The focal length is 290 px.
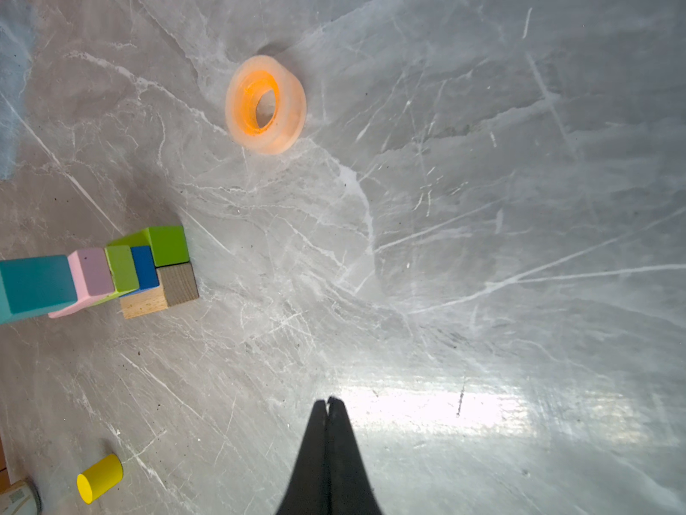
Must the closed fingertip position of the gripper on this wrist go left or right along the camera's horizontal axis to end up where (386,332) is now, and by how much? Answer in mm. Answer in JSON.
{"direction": "right", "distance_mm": 32}

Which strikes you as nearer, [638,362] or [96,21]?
[638,362]

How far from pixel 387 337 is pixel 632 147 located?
13.8 cm

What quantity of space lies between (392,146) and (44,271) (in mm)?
216

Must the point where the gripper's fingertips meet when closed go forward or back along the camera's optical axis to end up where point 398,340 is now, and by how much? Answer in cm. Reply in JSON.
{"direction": "forward", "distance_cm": 7.8}

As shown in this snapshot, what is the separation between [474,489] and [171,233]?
0.260m

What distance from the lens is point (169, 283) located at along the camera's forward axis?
21.7 cm

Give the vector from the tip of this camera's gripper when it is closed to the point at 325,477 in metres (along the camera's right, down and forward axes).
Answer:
(0.002, -0.001, -0.029)

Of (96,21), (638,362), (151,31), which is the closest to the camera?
(638,362)

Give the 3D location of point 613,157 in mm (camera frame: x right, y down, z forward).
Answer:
(114, -40, 127)

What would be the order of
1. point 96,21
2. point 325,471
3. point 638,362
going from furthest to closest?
1. point 96,21
2. point 638,362
3. point 325,471

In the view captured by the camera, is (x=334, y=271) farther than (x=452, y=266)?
Yes

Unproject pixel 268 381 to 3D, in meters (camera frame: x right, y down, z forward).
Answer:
(-0.057, 0.087, 0.218)

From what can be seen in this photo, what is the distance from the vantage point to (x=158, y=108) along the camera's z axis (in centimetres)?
23.4

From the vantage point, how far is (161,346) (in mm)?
266

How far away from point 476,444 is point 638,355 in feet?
0.275

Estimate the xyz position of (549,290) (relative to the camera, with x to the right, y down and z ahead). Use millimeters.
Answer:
(97, 14, 142)

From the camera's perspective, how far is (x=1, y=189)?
14.80 inches

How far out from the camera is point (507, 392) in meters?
0.154

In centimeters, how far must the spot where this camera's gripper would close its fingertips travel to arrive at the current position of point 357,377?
9.6

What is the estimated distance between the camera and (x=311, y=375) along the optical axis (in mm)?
201

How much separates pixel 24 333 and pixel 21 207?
17.2 centimetres

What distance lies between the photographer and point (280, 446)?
0.723 ft

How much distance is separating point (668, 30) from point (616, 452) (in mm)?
167

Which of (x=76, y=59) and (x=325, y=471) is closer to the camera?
(x=325, y=471)

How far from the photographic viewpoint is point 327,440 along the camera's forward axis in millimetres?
75

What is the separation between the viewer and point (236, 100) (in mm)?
179
